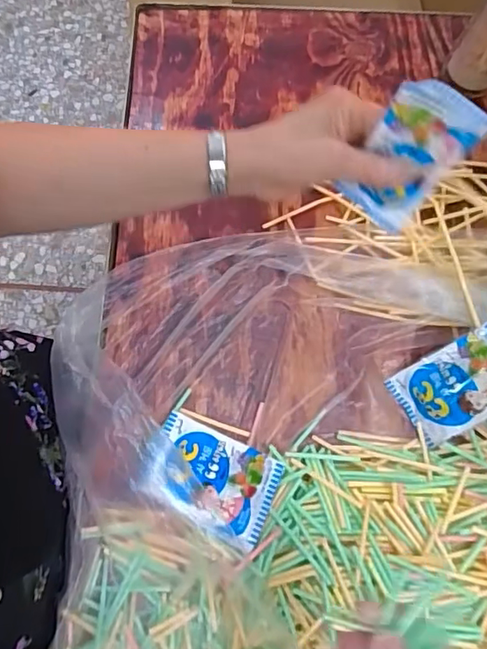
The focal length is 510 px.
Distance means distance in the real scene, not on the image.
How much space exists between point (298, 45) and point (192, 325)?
346 millimetres

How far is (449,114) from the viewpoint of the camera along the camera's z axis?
0.304 metres

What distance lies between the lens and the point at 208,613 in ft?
1.361

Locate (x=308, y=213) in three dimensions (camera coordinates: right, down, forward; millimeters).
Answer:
(65, -117, 514)

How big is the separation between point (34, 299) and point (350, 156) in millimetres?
928

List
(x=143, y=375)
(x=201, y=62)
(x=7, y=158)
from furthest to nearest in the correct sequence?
(x=201, y=62) → (x=143, y=375) → (x=7, y=158)

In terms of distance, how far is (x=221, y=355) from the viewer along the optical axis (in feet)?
1.575

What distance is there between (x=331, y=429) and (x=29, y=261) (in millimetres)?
870

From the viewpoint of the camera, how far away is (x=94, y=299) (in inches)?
18.46

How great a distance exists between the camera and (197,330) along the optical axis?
0.484 meters

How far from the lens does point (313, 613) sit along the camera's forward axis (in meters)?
0.432

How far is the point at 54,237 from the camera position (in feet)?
3.698

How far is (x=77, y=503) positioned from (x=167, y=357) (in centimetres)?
13.9

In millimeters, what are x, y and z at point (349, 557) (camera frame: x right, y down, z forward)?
(76, 169, 434)

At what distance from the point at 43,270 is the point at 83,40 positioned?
639mm

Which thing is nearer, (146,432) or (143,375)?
(146,432)

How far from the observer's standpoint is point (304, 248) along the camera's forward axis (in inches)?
19.41

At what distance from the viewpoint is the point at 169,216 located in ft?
1.635

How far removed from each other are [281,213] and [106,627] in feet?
1.250

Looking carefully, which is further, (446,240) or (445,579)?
(446,240)

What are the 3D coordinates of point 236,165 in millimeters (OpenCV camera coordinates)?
(-5, -113, 341)

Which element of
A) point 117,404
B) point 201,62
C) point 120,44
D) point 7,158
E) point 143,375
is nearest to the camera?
point 7,158

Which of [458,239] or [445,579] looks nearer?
[445,579]
